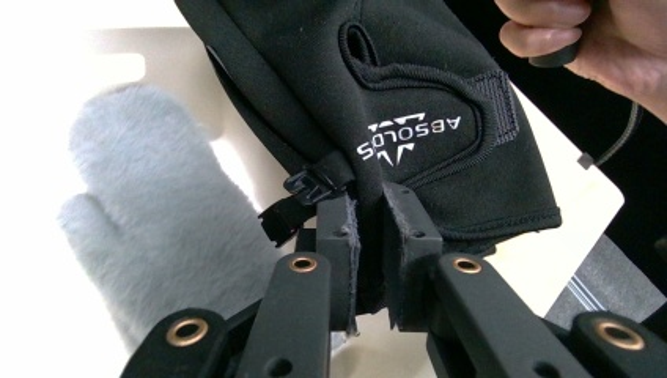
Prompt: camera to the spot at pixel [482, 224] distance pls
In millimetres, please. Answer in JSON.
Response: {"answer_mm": 119}

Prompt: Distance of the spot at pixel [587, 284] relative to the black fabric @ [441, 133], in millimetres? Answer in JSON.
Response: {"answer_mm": 1530}

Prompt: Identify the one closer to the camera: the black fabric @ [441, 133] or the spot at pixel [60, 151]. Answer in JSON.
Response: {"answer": "black fabric @ [441, 133]"}

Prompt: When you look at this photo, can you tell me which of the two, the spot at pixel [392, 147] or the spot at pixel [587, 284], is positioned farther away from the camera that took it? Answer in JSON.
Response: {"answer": "spot at pixel [587, 284]"}

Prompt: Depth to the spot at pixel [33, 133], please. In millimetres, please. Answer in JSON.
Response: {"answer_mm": 232}

